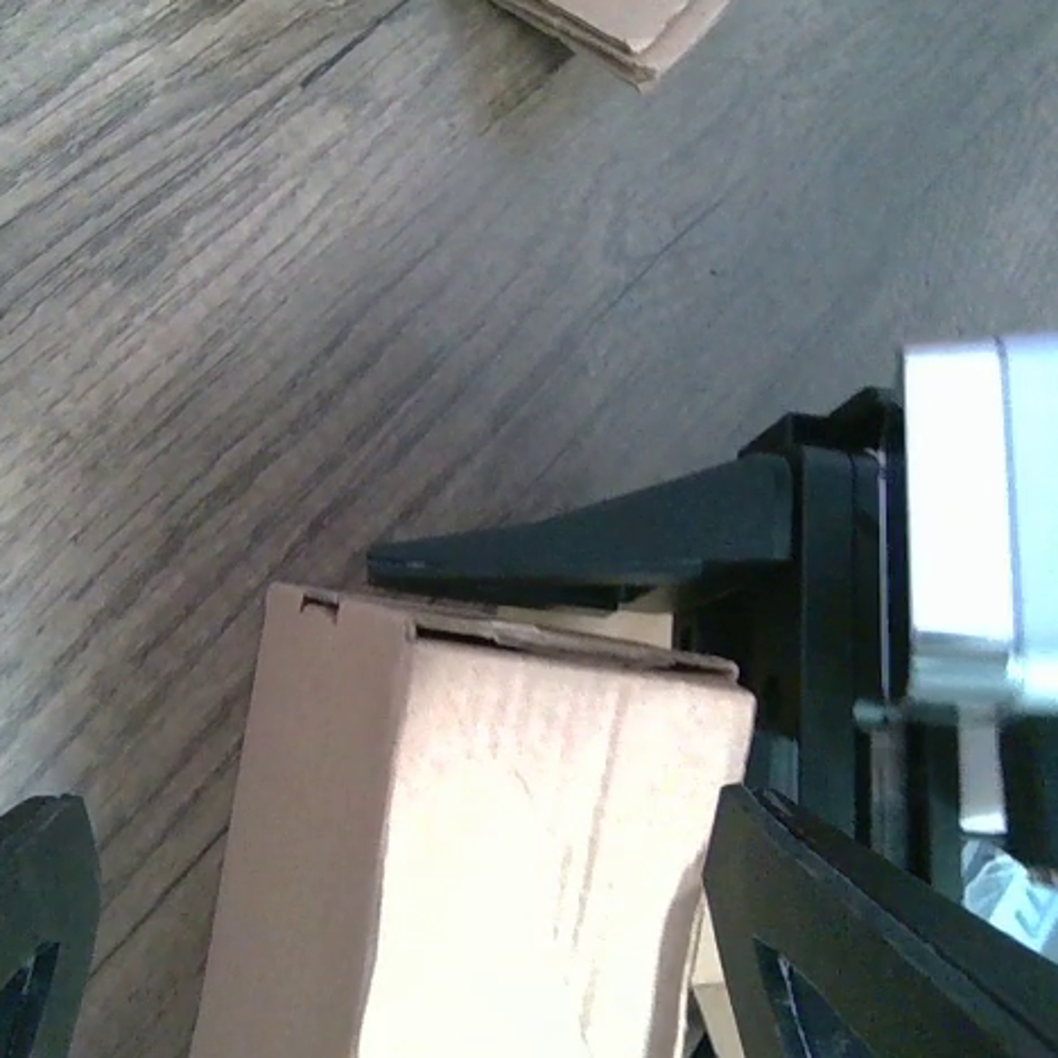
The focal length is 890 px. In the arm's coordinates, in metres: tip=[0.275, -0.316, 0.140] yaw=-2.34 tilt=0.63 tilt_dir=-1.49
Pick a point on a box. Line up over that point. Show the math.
Box: at (475, 796)
Going straight down, the gripper lands at: (170, 680)
Offset right in the image ≈ 0.024 m
Offset up in the image ≈ -0.005 m
Image right, in the arm's axes = (cos(yaw), sin(yaw)) = (cos(-2.34), sin(-2.34)) = (-0.696, -0.718)
Image up, in the arm's axes = (-sin(yaw), cos(yaw)) = (0.718, -0.696)
Move = offset right × image right + offset up × image up = 0.024 × (-0.696, -0.718) + (-0.005) × (0.718, -0.696) = (-0.020, -0.014) m
Target = tip + move = (0.275, -0.316) + (-0.020, -0.014) = (0.255, -0.330) m
Distance to move = √((-0.020)² + (-0.014)²) = 0.024 m
Already lined up (within 0.02 m)? 0.024 ≥ 0.02, so no
